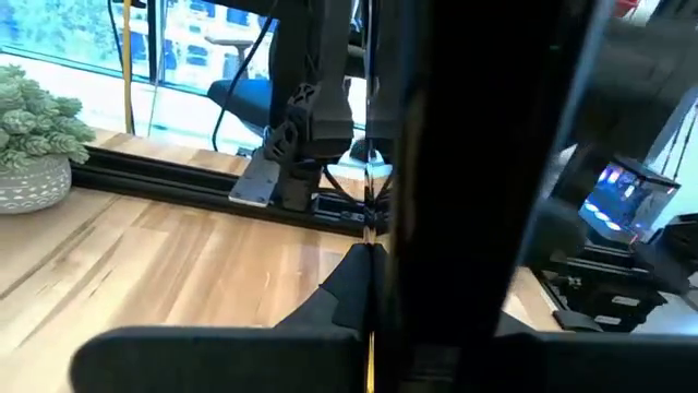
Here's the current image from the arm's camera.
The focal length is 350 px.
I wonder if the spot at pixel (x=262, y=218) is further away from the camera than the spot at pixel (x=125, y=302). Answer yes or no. Yes.
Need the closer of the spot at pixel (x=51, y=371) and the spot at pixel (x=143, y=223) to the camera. The spot at pixel (x=51, y=371).
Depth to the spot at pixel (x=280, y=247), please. 41.3 centimeters.
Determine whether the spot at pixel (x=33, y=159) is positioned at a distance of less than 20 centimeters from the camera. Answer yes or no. No.
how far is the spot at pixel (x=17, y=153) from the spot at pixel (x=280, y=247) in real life 25.6 centimeters.
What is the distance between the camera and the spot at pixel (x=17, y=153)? 31.2 centimeters.
